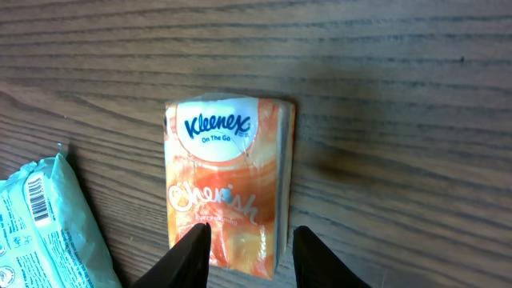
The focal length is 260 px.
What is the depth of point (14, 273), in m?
0.163
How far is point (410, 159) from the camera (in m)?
0.109
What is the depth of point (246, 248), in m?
0.107
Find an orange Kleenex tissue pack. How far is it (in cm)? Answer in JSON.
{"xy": [228, 184], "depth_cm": 10.4}
